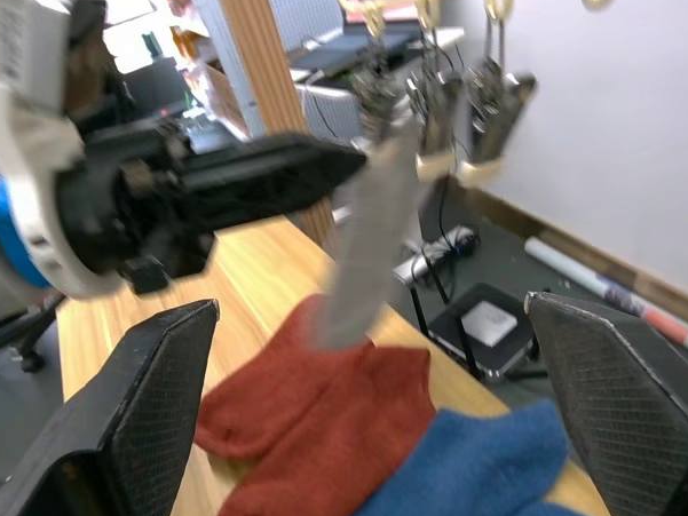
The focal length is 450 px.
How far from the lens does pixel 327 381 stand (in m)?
0.335

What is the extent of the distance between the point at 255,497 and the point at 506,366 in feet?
2.680

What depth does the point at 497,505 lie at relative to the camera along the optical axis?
0.790 feet

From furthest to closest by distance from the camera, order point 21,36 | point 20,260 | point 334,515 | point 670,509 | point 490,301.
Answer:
point 490,301 → point 334,515 → point 20,260 → point 21,36 → point 670,509

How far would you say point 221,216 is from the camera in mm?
166

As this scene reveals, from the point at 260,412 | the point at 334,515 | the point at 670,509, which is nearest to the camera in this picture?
the point at 670,509

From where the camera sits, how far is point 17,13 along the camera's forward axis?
0.129m

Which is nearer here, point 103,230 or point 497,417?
point 103,230

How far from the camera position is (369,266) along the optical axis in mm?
191

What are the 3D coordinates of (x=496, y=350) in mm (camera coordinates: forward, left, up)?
(1010, -342, -209)

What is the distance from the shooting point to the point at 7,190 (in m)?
0.150

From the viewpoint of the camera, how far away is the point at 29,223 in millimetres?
150

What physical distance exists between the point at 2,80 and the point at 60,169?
33mm

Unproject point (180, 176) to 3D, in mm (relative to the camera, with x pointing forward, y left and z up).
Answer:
(162, 60, 30)

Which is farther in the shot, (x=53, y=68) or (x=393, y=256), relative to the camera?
(x=393, y=256)

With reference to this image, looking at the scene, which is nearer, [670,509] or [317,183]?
[670,509]

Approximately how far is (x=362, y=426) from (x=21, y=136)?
0.247 meters

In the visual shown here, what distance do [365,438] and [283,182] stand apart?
19.6 centimetres

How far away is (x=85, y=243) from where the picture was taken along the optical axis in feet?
0.525

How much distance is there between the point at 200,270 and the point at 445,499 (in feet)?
0.608

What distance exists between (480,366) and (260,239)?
2.200 feet

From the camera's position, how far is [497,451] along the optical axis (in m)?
0.255

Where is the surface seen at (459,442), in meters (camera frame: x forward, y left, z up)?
(0.269, -0.069, -0.111)
